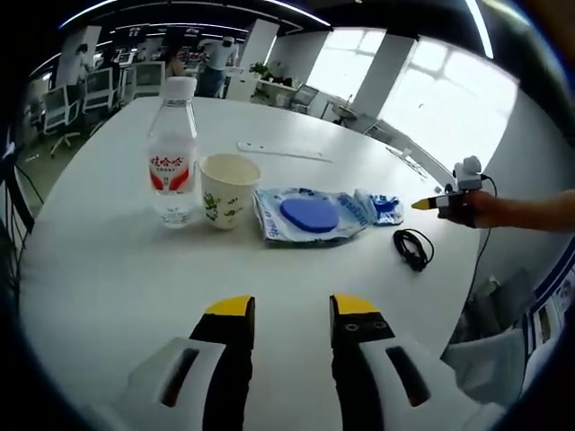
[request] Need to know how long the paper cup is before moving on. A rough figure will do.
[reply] Approx. 9 cm.
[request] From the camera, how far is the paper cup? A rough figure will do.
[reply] Approx. 23 cm.
